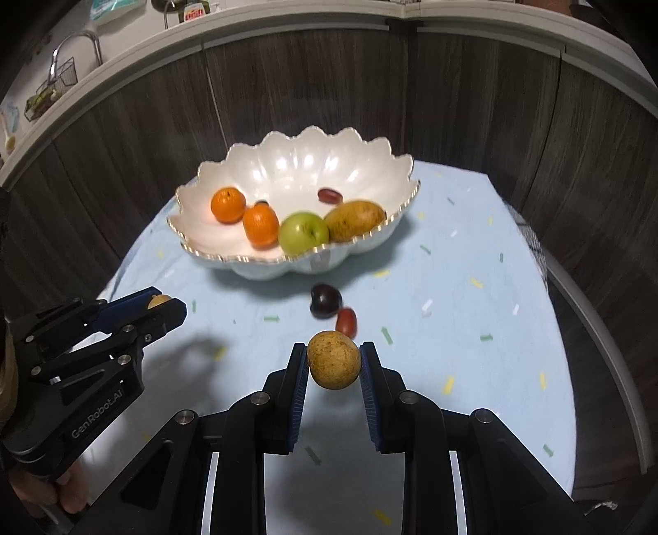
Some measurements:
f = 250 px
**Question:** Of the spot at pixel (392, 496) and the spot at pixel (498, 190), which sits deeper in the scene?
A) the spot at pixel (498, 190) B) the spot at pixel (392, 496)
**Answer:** A

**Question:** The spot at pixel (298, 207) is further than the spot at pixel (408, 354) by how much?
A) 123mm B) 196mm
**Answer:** A

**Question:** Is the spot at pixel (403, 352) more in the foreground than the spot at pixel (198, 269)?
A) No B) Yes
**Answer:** B

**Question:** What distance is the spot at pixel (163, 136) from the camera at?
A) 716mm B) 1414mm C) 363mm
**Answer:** C

